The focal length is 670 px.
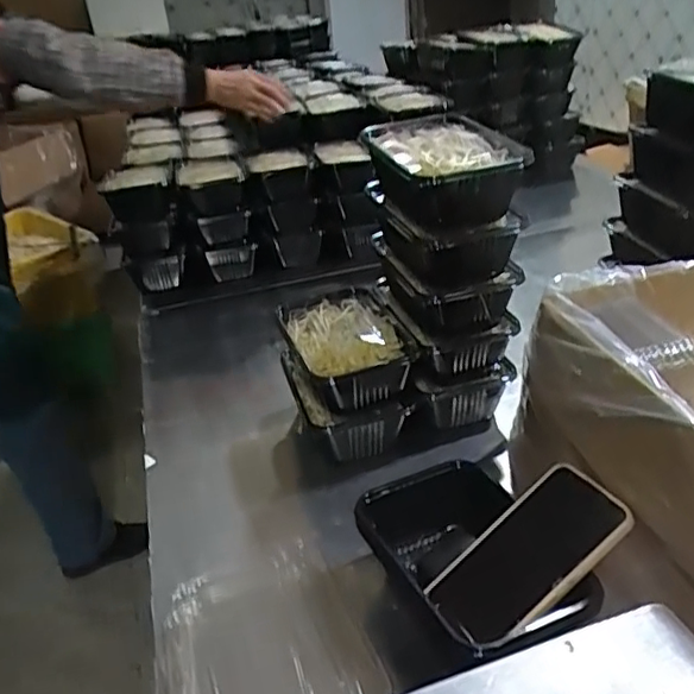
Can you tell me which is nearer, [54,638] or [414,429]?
[414,429]

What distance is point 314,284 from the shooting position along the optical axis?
1.151 m

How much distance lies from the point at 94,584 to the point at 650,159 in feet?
5.167

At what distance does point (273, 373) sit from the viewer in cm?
93.2

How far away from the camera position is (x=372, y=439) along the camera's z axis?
0.712 m

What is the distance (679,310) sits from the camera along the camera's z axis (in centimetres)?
62.8

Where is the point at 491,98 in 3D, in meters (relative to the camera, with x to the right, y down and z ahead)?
(0.293, -0.505, 1.353)

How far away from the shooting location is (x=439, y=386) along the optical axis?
2.383 feet

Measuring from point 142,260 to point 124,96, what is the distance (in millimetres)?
287

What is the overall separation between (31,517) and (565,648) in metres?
1.584

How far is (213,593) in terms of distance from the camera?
0.588 meters

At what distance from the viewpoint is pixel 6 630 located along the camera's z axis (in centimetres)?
164.5

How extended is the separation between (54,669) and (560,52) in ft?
6.012

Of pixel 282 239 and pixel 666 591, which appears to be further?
pixel 282 239

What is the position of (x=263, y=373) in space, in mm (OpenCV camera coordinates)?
(-118, 38, 942)

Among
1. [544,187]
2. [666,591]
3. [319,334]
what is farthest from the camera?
[544,187]

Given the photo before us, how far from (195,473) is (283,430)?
12.1 centimetres

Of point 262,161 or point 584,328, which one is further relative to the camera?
point 262,161

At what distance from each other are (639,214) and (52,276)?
1.973 metres

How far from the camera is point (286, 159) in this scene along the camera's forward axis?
110.4 centimetres

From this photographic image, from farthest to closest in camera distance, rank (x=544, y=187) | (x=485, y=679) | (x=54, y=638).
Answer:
(x=54, y=638), (x=544, y=187), (x=485, y=679)

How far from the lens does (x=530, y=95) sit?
4.525 feet

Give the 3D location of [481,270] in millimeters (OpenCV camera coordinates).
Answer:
(131, -75, 650)
